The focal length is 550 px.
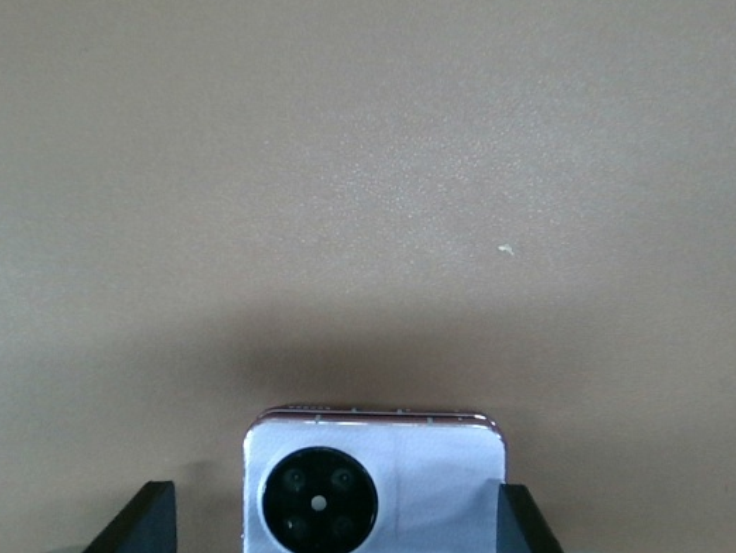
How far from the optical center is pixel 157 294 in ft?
0.55

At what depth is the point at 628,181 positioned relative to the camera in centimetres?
16.1

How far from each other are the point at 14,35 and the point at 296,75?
0.09 metres

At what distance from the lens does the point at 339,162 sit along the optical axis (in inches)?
6.49

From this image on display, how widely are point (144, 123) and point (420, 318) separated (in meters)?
0.10

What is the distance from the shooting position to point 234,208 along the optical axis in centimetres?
16.6

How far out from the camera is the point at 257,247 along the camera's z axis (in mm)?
166

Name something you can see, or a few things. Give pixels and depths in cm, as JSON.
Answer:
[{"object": "lilac-white phone", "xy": [439, 511], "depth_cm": 15.0}]

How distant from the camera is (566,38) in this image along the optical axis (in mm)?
161

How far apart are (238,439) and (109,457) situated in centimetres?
4.1

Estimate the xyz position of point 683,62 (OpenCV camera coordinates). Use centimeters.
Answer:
(9.3, -6.3, 16.0)

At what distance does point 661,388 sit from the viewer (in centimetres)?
16.1

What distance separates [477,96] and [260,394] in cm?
11.1

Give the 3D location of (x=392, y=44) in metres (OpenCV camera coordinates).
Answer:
(0.007, -0.069, 0.164)

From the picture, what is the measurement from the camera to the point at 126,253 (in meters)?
0.17
